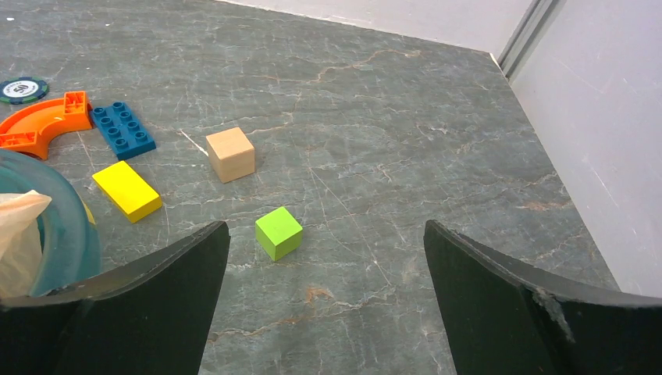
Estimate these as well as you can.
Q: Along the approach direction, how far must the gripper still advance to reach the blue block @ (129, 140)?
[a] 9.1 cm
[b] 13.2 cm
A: b
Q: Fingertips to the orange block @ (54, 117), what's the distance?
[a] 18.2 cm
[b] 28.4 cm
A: b
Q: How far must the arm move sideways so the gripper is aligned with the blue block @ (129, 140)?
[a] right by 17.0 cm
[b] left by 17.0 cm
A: b
